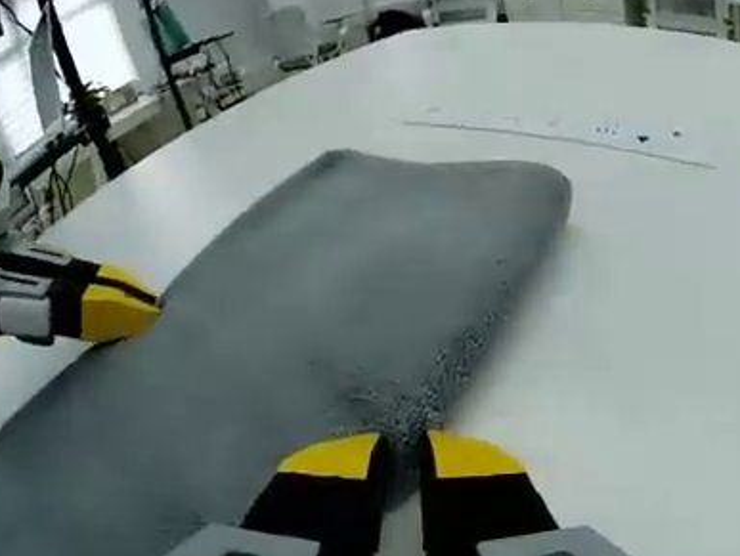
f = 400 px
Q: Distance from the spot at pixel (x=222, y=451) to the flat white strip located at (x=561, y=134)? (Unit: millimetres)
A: 299 mm.
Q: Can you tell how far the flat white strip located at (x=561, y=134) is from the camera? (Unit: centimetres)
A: 27.2 cm.
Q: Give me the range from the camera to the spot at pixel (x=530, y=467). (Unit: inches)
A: 4.5 in.
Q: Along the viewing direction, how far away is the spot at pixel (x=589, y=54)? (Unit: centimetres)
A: 43.5 cm.
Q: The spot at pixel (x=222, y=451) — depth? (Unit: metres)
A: 0.125 m.
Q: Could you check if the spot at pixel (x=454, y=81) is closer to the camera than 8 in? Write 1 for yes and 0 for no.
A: 0
